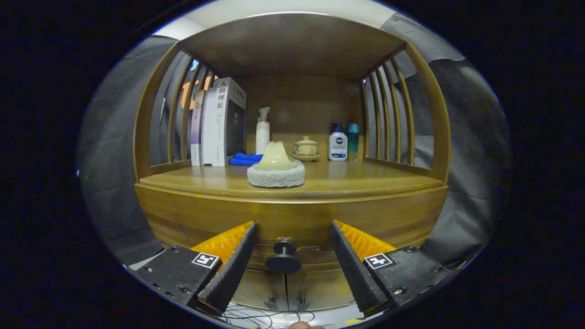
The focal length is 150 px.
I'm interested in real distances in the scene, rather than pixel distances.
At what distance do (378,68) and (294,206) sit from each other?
1.625 ft

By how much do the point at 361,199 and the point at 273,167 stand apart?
4.20 inches

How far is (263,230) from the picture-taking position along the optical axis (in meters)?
0.146

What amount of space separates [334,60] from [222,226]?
1.739 ft

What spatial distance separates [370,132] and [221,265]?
0.521m

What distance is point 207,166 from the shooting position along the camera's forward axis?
0.313 metres

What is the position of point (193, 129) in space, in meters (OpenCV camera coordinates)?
(-0.272, -0.111, 0.304)

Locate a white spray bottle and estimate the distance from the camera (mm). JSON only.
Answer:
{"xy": [262, 130], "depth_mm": 431}

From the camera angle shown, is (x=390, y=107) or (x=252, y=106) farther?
(x=252, y=106)

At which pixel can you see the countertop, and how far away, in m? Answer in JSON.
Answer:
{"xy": [366, 181], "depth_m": 0.193}

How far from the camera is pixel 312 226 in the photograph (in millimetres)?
146

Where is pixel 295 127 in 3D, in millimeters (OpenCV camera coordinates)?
(-3, -151, 481)

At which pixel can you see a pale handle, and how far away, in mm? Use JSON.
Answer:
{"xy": [276, 158], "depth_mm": 174}

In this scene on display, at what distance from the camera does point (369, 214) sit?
0.479ft

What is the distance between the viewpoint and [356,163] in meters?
0.399

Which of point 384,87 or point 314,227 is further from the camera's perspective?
point 384,87

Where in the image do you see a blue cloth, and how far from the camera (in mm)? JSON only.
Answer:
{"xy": [244, 157], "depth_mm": 349}

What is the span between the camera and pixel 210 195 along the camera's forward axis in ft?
0.476

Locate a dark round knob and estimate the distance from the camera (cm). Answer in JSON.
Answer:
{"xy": [284, 262], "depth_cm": 11.0}

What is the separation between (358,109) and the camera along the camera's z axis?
471mm

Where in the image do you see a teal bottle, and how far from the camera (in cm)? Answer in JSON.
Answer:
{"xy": [353, 140], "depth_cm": 46.0}

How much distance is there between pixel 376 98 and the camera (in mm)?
357

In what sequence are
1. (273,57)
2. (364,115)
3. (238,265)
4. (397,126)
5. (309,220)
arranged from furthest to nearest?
(364,115)
(273,57)
(397,126)
(309,220)
(238,265)
